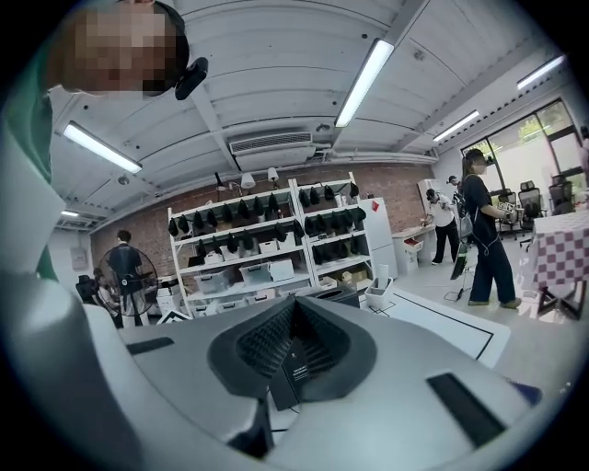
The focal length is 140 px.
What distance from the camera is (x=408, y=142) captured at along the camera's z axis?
8.257ft

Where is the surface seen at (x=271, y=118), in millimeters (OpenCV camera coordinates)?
(-390, -1745, 1773)

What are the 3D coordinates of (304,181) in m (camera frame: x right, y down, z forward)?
(0.165, -1.068, 2.866)

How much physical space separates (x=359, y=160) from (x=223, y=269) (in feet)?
11.773

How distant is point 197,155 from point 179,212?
130.4 centimetres

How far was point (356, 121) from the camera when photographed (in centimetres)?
207.4

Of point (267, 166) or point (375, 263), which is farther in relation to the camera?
point (267, 166)

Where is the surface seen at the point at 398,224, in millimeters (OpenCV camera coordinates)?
(2595, -174, 3099)

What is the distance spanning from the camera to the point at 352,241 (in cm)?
207.8

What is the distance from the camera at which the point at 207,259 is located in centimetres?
184.4

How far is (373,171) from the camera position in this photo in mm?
3108

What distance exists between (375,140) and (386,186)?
1.181m

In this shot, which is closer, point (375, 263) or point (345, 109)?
point (345, 109)

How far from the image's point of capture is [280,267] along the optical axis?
6.490 feet

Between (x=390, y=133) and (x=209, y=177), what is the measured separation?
415.3 centimetres

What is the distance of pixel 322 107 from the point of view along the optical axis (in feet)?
5.525

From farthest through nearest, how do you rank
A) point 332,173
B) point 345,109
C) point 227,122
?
point 332,173
point 227,122
point 345,109

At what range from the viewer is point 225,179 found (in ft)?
8.564

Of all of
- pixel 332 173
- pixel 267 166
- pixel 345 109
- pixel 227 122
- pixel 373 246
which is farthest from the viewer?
pixel 332 173

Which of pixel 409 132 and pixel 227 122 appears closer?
pixel 227 122

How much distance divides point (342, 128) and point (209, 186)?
9.415 ft

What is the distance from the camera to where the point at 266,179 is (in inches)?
109.79

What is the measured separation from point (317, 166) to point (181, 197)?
3151mm
